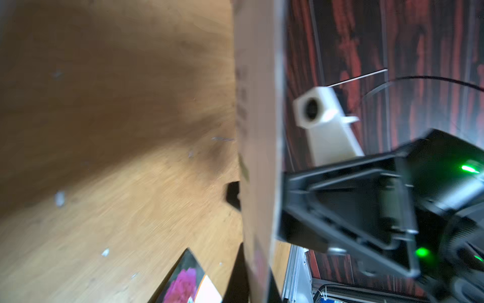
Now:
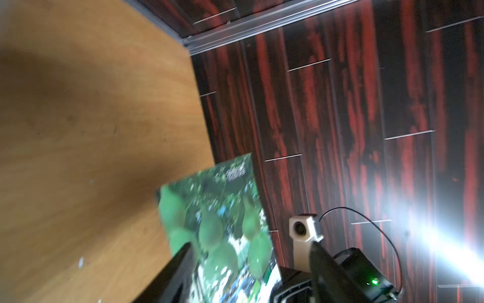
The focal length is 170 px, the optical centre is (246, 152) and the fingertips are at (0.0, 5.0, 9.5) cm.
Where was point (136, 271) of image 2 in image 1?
[160, 215]
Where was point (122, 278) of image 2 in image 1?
[140, 223]
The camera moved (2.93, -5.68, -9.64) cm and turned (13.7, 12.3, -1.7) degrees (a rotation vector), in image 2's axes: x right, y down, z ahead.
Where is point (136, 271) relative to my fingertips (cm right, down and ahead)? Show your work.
Match in image 1: (160, 215)
Lens distortion: small
With the camera's turn undone = (160, 215) rotated by (-13.7, -12.3, 1.7) degrees = (86, 279)
Disparity in x = 86 - 136 = -50 px
Pixels from centre = 86 - 246 = -160 px
Depth = (focal length * move right - pixels from centre * move ahead) / disparity = (170 * 2.93 - (-160) * (-9.64)) / (-50) = (498.1 - 1542.4) / (-50) = -1044.3 / (-50) = 20.9 cm
Right of the camera ≈ -13.8 cm
Down from the camera ≈ 13.7 cm
Offset = (right, down, depth) - fingertips = (-13.8, 13.7, 20.9) - (0.0, 5.0, 9.5) = (-13.8, 8.7, 11.4) cm
Between the fingers? no
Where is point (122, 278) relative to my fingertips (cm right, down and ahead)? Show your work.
Match in image 1: (140, 223)
Lens distortion: small
With the camera's turn undone = (140, 223) rotated by (-13.7, -12.3, 1.7) degrees = (51, 294)
Disparity in x = 51 - 122 = -71 px
Pixels from centre = 51 - 246 = -195 px
Depth = (focal length * move right - pixels from centre * move ahead) / disparity = (170 * 2.93 - (-195) * (-9.64)) / (-71) = (498.1 - 1879.8) / (-71) = -1381.7 / (-71) = 19.5 cm
Right of the camera ≈ -14.4 cm
Down from the camera ≈ 13.5 cm
Offset = (right, down, depth) - fingertips = (-14.4, 13.5, 19.5) - (0.0, 5.0, 9.5) = (-14.4, 8.5, 10.0) cm
Between the fingers? no
